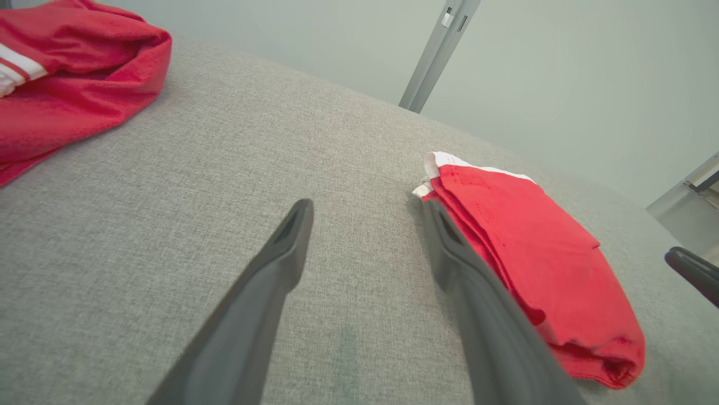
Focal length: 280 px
I'm checking: the garment at x=540, y=253 further than 10 cm from the camera?
[a] No
[b] Yes
[b] Yes
Depth check: which is nearer the camera, the surface at x=523, y=94 or the surface at x=76, y=352?
[a] the surface at x=76, y=352
[b] the surface at x=523, y=94
[a] the surface at x=76, y=352
Pick the farther one: the surface at x=631, y=24 or the surface at x=381, y=244.
[a] the surface at x=381, y=244
[b] the surface at x=631, y=24
[b] the surface at x=631, y=24
How much distance lies between the surface at x=431, y=207 and the garment at x=540, y=253, point to point?
[a] 138 cm
[b] 64 cm
[c] 30 cm
[d] 14 cm
[d] 14 cm
Which one is more in the foreground, the surface at x=431, y=207 or the surface at x=191, y=103?
[a] the surface at x=431, y=207
[b] the surface at x=191, y=103
[a] the surface at x=431, y=207
What's the depth to the surface at x=76, y=172?
[a] 16 cm
[b] 9 cm
[a] 16 cm
How long would a straight line from the surface at x=76, y=172 to the surface at x=631, y=24 be?
[a] 189 cm
[b] 100 cm
[b] 100 cm
